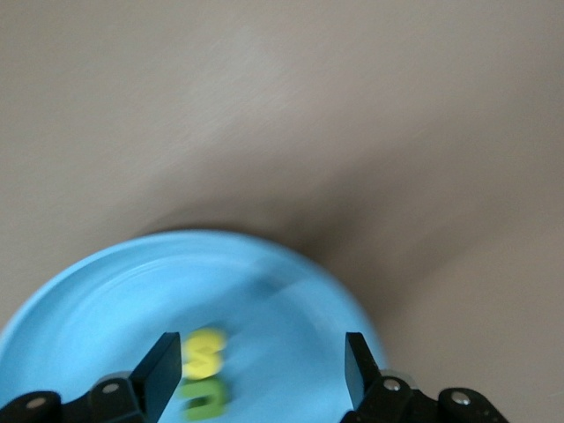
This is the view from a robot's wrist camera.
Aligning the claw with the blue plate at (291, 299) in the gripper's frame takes 1.4cm right and 1.6cm up.
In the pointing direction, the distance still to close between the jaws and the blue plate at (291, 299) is 2.0cm.
